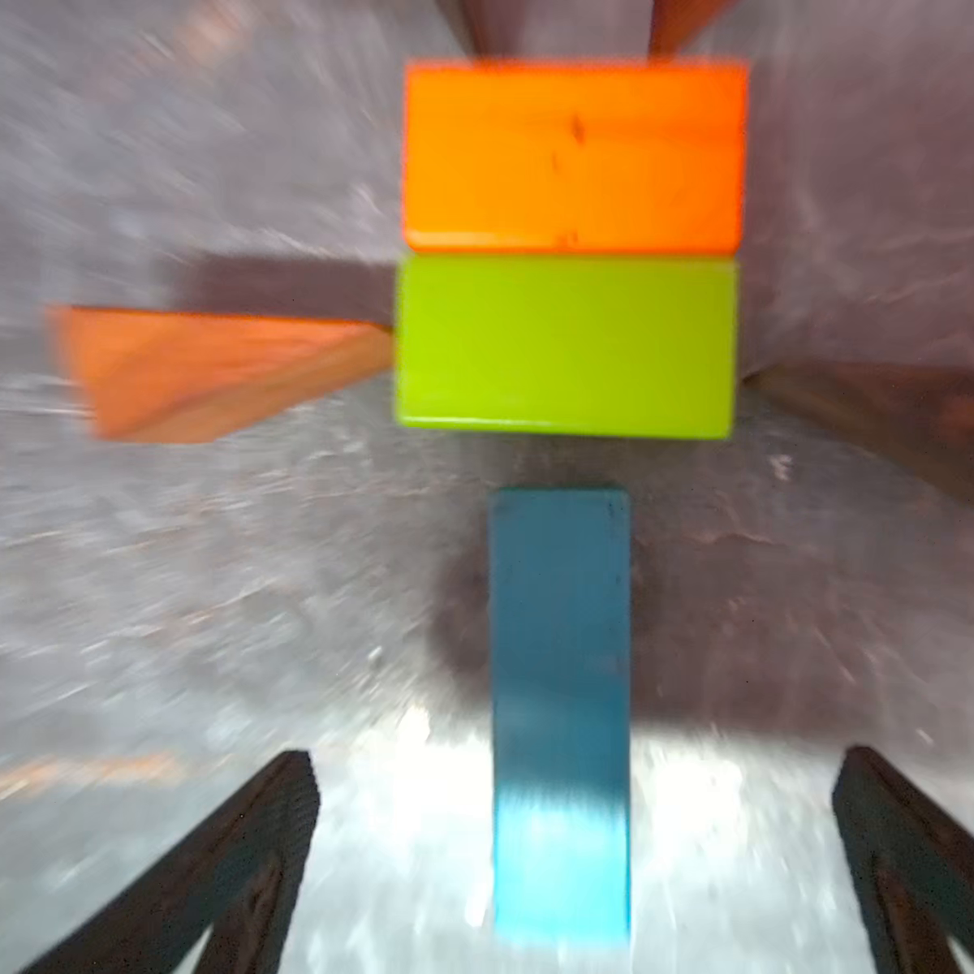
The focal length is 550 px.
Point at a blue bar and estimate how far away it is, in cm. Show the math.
Location: (562, 674)
Edge pixels: (492, 718), (629, 717)
Span in the image = √((629 - 492)² + (718 - 717)²) = 137 px
True span ≈ 2.9 cm
Distance = focal length × true span / span in the image = 550 × 2.9 / 137 = 11.6 cm
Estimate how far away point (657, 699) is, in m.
0.129
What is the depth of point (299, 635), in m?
0.134
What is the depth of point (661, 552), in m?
0.128
